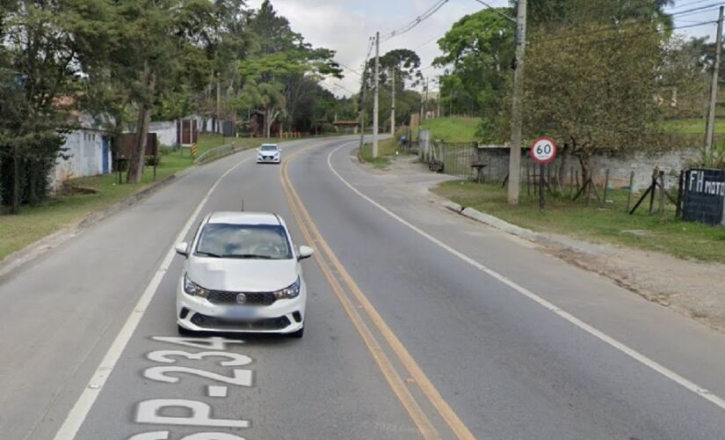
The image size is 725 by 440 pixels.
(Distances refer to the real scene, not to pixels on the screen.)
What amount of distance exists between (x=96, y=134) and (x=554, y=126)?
2594 centimetres

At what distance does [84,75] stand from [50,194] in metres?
6.87

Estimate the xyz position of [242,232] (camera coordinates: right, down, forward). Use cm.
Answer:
(-158, 17, 943)

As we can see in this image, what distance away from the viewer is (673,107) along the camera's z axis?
2569cm

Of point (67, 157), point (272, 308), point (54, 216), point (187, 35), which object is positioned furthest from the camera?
point (187, 35)

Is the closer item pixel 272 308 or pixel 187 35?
pixel 272 308

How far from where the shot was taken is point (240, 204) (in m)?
23.9

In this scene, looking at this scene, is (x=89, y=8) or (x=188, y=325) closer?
(x=188, y=325)

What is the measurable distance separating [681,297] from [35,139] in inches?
721

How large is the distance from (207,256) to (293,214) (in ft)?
42.2

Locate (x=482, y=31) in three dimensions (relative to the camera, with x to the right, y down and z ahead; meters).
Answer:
(11.02, -17.25, 65.62)

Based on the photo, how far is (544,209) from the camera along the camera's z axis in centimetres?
2406

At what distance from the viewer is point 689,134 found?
41.1m

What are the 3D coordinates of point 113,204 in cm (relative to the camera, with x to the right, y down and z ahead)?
(-832, -51, 2398)

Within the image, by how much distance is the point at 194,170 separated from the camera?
1750 inches

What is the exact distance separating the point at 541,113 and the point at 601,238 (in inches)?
257

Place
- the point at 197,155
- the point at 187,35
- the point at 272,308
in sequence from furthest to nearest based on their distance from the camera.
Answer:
the point at 197,155, the point at 187,35, the point at 272,308

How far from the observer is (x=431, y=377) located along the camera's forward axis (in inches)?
277

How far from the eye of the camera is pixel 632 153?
28344 mm

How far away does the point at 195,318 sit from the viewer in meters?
7.93

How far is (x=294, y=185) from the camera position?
108 feet

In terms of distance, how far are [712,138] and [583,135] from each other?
13739 millimetres

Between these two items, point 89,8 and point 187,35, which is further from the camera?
point 187,35
